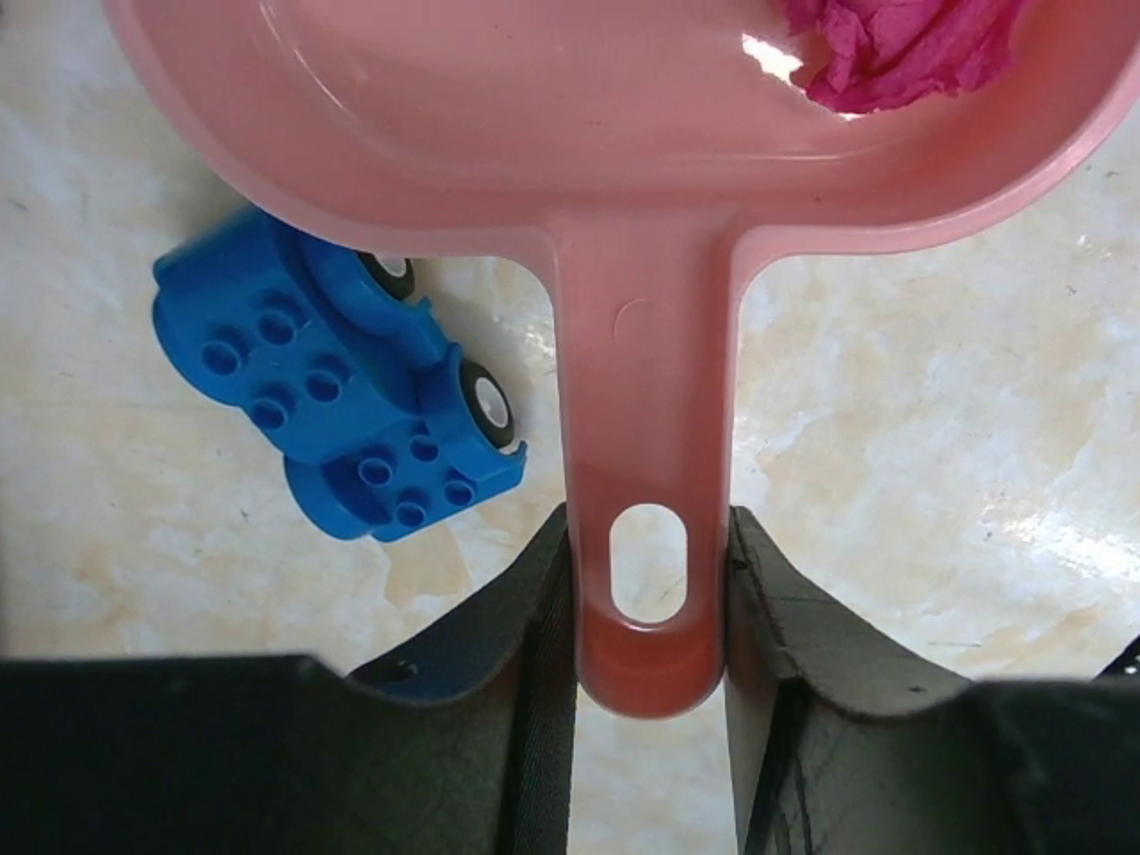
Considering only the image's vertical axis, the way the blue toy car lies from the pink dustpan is down.
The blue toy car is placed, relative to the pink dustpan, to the left in this shot.
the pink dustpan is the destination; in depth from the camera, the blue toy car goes closer
